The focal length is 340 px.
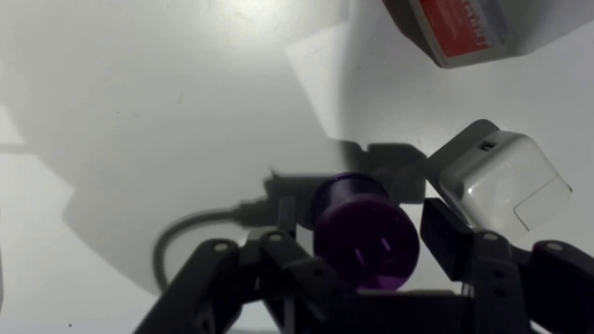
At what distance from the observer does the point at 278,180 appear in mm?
194

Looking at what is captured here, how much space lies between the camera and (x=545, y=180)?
0.530ft

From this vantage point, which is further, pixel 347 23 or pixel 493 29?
pixel 347 23

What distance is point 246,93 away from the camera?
184 mm

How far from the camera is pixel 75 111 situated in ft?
0.620

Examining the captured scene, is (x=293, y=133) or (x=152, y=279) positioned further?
(x=152, y=279)

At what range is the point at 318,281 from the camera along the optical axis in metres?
0.091

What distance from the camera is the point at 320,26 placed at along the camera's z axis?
0.577 ft

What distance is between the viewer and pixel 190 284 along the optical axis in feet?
0.314

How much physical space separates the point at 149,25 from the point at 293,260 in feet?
0.487

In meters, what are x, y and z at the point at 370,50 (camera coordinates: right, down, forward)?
(0.037, -0.062, 0.178)

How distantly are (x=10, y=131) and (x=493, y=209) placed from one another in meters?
0.261

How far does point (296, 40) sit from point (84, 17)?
11.2 centimetres

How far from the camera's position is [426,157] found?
18.9 centimetres

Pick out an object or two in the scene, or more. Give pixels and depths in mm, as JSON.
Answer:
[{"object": "white charger", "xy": [506, 181], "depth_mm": 162}]

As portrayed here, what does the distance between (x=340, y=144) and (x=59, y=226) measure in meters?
0.173

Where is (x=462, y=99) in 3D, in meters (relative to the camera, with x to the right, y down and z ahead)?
(0.087, -0.037, 0.181)

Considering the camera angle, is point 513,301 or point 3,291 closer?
point 513,301
